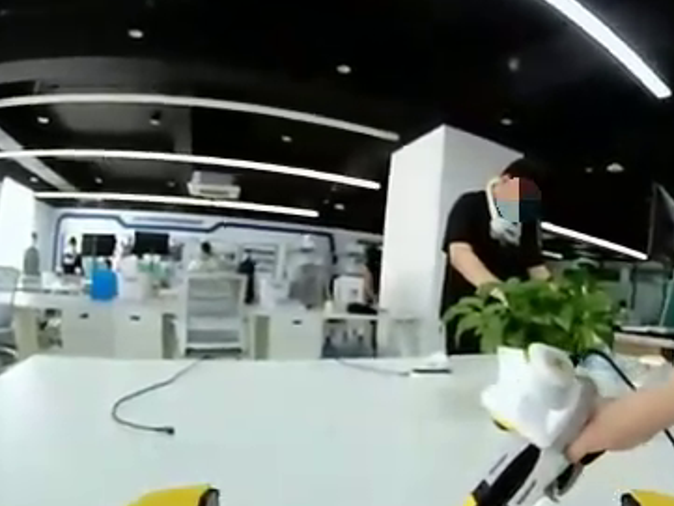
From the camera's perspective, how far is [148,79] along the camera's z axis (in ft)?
9.29

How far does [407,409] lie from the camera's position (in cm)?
72.7

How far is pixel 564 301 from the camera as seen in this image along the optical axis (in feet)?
2.24

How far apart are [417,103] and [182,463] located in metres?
3.12

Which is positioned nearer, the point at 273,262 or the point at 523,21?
the point at 523,21

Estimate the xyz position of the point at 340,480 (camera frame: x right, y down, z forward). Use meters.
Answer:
(-0.007, 0.280, 0.436)

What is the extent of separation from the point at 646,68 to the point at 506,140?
1.78m

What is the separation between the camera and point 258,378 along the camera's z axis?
36.59 inches

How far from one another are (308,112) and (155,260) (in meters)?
2.58

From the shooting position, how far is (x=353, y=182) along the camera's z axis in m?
4.75

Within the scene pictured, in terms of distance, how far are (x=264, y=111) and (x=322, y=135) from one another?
30.29 inches

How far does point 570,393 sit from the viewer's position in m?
0.25

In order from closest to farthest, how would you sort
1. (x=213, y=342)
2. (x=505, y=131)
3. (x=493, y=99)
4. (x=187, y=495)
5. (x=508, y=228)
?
(x=187, y=495)
(x=508, y=228)
(x=213, y=342)
(x=493, y=99)
(x=505, y=131)

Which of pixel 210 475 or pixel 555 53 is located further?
pixel 555 53

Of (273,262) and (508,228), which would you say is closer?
(508,228)

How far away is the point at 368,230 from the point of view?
5210mm

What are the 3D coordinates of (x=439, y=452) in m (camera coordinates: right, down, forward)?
(0.145, 0.299, 0.522)

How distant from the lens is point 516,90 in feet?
8.37

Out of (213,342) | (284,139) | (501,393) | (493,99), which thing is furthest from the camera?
(284,139)

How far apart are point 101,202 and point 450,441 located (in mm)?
5736

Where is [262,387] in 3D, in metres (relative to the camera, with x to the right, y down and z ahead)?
(-0.178, 0.296, 0.850)

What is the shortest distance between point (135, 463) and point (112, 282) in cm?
278.8

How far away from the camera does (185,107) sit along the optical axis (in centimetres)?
336.3
